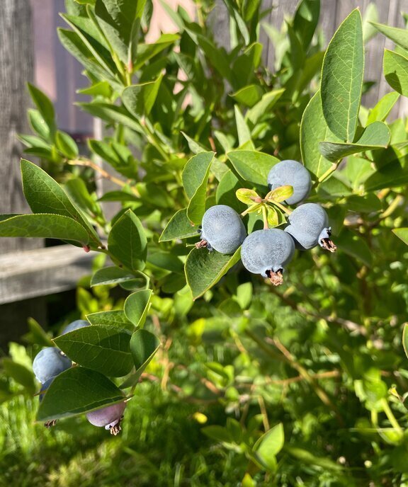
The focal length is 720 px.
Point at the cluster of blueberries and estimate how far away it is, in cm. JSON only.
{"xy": [270, 241], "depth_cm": 19.9}
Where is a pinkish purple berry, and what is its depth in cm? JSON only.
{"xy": [108, 417], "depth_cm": 22.2}
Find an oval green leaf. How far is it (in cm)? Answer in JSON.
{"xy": [343, 77], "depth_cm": 21.6}
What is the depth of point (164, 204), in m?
0.329
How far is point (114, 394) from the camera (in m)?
0.210
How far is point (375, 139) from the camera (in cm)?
22.0
